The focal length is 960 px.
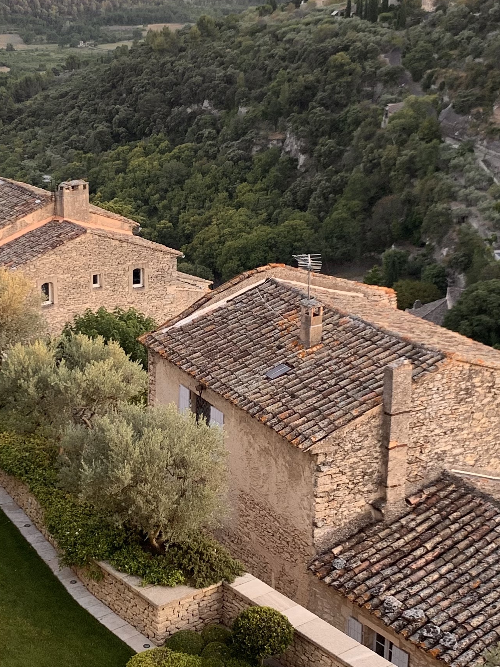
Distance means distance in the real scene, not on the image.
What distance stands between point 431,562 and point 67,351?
858 centimetres

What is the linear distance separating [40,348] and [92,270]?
15647 mm

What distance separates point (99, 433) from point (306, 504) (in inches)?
166

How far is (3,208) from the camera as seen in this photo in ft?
117

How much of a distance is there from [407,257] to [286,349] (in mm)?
49410

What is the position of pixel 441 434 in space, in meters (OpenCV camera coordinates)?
(3.66, 1.95, 19.48)

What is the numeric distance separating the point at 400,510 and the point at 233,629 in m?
4.89

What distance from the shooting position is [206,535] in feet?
53.6

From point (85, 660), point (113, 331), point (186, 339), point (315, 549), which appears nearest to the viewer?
point (85, 660)

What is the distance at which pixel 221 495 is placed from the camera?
1606 centimetres

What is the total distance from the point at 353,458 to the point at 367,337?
3.09m

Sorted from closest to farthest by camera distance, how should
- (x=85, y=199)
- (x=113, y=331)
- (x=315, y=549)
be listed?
(x=315, y=549), (x=113, y=331), (x=85, y=199)

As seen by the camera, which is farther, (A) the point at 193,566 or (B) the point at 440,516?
(B) the point at 440,516

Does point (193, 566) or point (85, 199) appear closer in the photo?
point (193, 566)

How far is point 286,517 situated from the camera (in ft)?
60.9

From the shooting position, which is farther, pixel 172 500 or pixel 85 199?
pixel 85 199

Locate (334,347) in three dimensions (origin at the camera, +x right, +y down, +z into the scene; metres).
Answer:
(1.69, 0.29, 20.16)

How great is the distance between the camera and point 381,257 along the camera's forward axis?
7162 centimetres

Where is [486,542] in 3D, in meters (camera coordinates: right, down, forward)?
(4.24, 3.80, 18.31)

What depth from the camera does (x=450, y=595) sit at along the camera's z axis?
17.2 m

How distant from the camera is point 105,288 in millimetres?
35452

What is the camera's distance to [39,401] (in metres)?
19.1

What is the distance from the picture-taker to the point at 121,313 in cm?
3294
